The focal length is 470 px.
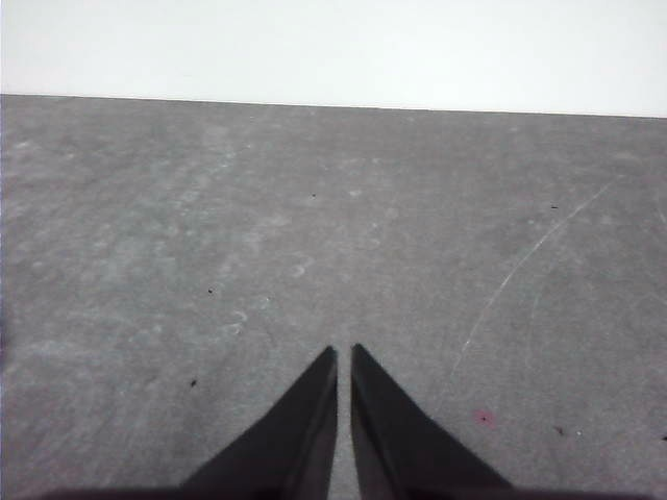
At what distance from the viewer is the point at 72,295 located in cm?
32.8

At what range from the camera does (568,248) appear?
0.380 metres

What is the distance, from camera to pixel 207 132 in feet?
1.975

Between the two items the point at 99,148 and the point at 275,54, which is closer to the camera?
the point at 99,148

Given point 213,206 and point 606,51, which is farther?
point 606,51

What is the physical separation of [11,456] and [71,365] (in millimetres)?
59

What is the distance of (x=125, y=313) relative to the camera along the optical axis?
31.4cm

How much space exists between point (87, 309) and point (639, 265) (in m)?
0.401

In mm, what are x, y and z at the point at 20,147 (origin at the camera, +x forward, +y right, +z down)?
(559, -381, -120)

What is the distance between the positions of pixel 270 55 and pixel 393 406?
0.633 metres

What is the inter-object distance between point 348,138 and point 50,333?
39.8 cm

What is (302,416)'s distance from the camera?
0.086 m

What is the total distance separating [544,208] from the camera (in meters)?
0.434

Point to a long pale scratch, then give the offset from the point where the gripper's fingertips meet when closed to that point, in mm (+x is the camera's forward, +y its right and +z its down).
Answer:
(510, 275), offset (226, 124, -10)

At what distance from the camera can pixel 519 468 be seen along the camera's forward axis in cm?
22.2

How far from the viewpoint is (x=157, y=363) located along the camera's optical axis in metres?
0.277

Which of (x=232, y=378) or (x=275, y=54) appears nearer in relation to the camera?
(x=232, y=378)

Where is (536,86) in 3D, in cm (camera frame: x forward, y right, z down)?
(62.2, 25.6, -21.3)
